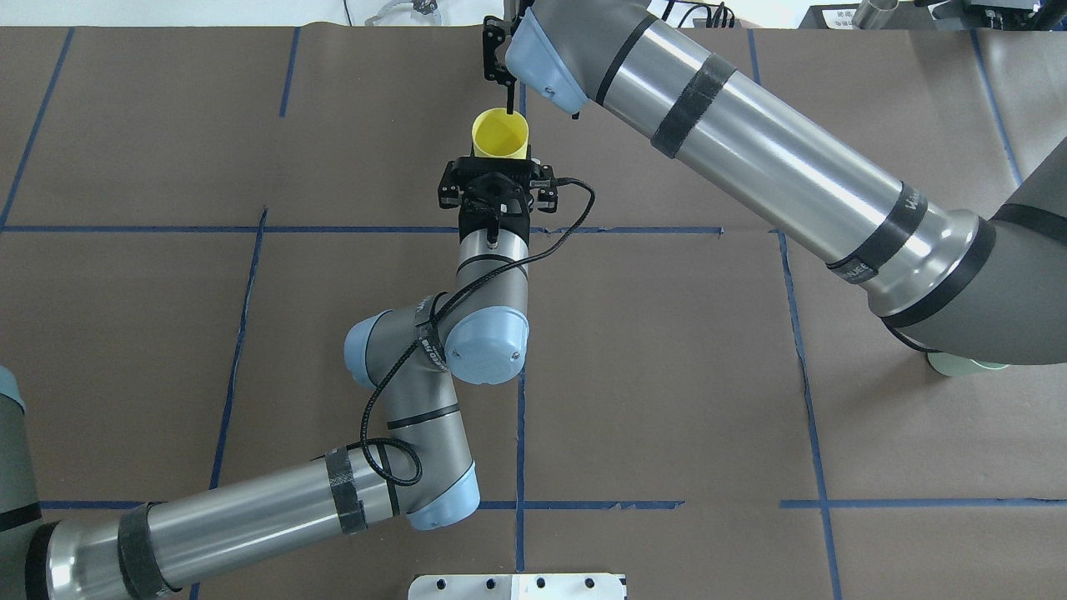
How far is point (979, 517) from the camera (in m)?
0.76
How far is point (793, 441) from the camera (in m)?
0.79
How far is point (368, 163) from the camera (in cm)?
93.6
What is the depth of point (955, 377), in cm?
81.3
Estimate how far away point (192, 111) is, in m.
0.97
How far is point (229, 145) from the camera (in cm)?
94.4
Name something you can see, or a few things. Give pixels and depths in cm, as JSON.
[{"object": "silver metal cup", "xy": [869, 14], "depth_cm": 107.7}]
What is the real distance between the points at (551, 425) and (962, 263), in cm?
52.3
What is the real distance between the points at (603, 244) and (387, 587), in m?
0.55
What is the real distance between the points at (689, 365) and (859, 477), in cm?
25.9
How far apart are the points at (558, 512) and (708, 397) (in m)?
0.26
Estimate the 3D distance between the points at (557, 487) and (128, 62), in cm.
101.5
